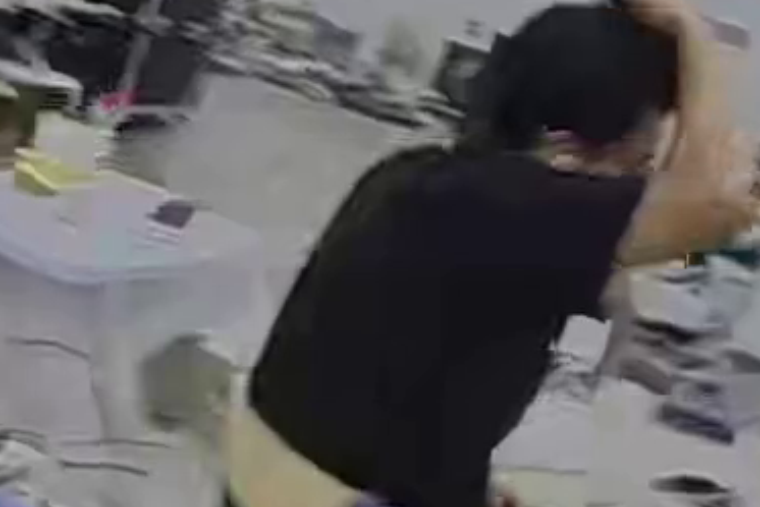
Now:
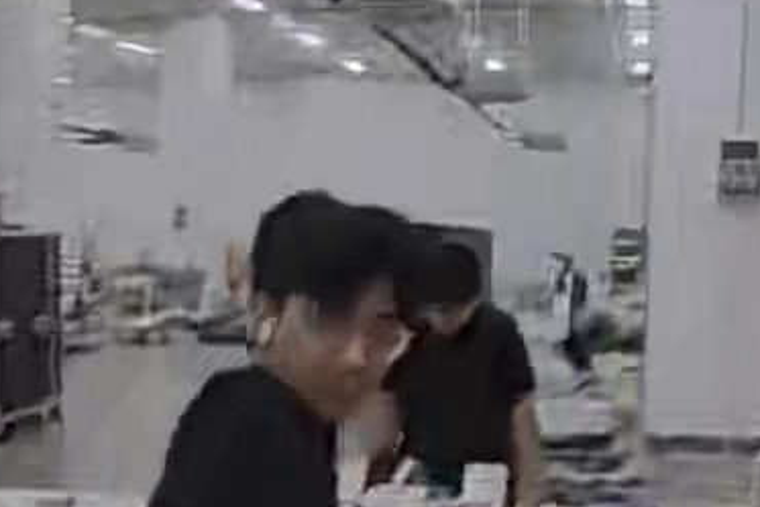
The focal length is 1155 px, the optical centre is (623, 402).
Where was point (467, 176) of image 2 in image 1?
hidden
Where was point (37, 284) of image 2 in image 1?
out of view
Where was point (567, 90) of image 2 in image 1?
out of view
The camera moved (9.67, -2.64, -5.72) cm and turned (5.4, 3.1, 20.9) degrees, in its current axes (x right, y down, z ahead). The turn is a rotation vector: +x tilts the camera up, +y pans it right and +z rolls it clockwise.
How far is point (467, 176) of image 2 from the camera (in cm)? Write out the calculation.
Same point in image 1: hidden, so can't triangulate
Depth by eye ≈ 752.2 cm
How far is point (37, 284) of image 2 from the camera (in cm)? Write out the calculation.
Same point in image 1: out of view, so can't triangulate
Depth by eye ≈ 649.7 cm
